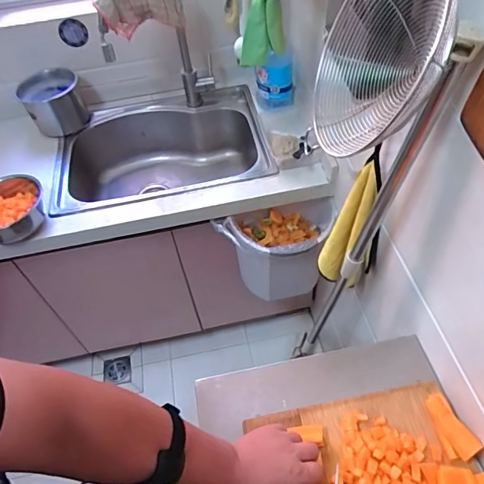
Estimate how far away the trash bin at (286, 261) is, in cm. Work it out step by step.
Endpoints: (213, 228), (334, 204)
Physical size ≈ 33.0 cm
Apparent size = √((334 - 213)² + (228 - 204)²) = 123 px
Focal length ≈ 420 px
Distance from the camera = focal length × physical size / apparent size = 420 × 33.0 / 123 = 112.7 cm
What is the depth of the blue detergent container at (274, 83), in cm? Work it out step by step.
Endpoints: (271, 52), (271, 109)
Physical size ≈ 15.9 cm
Apparent size = 109 - 52 = 57 px
Distance from the camera = focal length × physical size / apparent size = 420 × 15.9 / 57 = 117.2 cm
